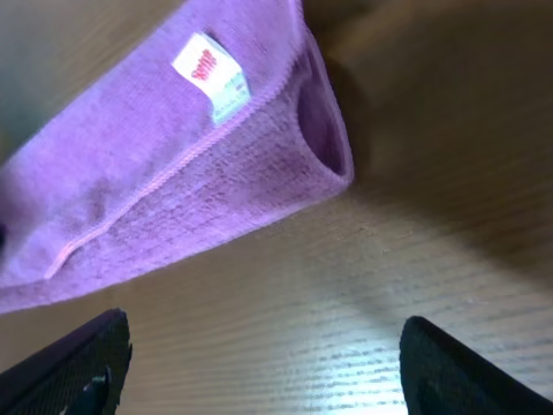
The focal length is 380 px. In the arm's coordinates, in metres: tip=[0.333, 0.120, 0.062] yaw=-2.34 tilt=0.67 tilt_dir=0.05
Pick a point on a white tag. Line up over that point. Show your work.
White tag: pixel (204, 63)
Where the gripper would land: (350, 289)
Offset right in the picture ≈ -0.055 m
Offset up in the picture ≈ 0.097 m
Picture right, in the arm's axes = (cos(yaw), sin(yaw)) = (cos(-2.34), sin(-2.34)) = (-0.696, -0.718)
Picture up, in the arm's axes = (-sin(yaw), cos(yaw)) = (0.718, -0.696)
Move = offset right × picture right + offset up × picture up = -0.055 × (-0.696, -0.718) + 0.097 × (0.718, -0.696) = (0.108, -0.028) m
Goal = tip + move = (0.333, 0.120) + (0.108, -0.028) = (0.441, 0.092) m
Length of the move = √(0.108² + (-0.028)²) = 0.112 m
Lined up before the move (within 0.02 m)? 0.112 ≥ 0.02, so no
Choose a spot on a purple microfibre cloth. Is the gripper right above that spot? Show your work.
Purple microfibre cloth: pixel (135, 185)
Where the gripper would land: (350, 289)
Offset right in the picture ≈ -0.102 m
Offset up in the picture ≈ 0.046 m
Picture right, in the arm's axes = (cos(yaw), sin(yaw)) = (cos(-2.34), sin(-2.34)) = (-0.696, -0.718)
Picture up, in the arm's axes = (-sin(yaw), cos(yaw)) = (0.718, -0.696)
Move = offset right × picture right + offset up × picture up = -0.102 × (-0.696, -0.718) + 0.046 × (0.718, -0.696) = (0.104, 0.041) m
Goal = tip + move = (0.333, 0.120) + (0.104, 0.041) = (0.437, 0.161) m
Length of the move = √(0.104² + 0.041²) = 0.112 m
Lined up (within 0.02 m)? 0.112 ≥ 0.02, so no
